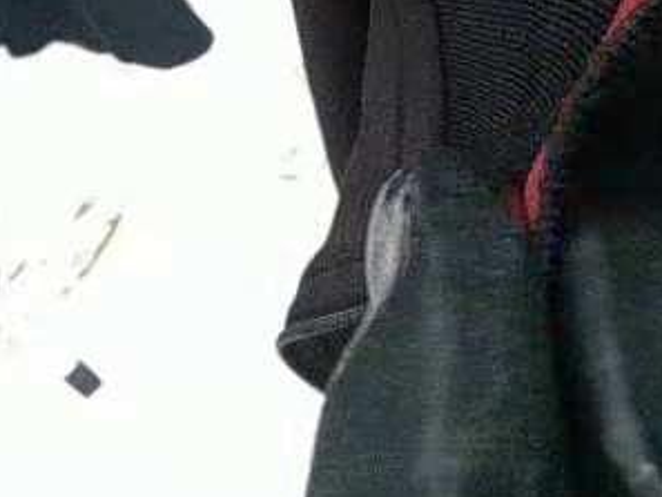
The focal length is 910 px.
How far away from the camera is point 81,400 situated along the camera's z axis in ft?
3.219

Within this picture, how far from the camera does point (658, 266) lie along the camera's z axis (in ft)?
0.214

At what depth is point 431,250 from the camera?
68mm

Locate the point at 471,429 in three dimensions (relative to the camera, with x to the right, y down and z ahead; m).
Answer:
(0.009, 0.011, 0.057)

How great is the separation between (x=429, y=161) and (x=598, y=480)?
0.134ft

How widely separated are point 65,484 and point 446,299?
3.075 feet

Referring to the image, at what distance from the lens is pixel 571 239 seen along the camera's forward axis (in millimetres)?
71

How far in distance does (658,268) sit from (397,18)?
0.068 metres

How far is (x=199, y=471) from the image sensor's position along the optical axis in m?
0.902

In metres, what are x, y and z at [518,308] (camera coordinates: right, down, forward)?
(0.013, 0.004, 0.064)

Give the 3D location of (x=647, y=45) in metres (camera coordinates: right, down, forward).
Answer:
(0.026, -0.017, 0.071)

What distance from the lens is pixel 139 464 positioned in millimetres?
925

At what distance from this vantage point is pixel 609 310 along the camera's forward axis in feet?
0.208

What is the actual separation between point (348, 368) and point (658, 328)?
2.2cm

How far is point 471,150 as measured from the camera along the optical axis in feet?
0.350

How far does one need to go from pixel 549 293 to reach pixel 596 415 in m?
0.012

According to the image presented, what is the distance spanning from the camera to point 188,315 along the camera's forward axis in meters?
0.990
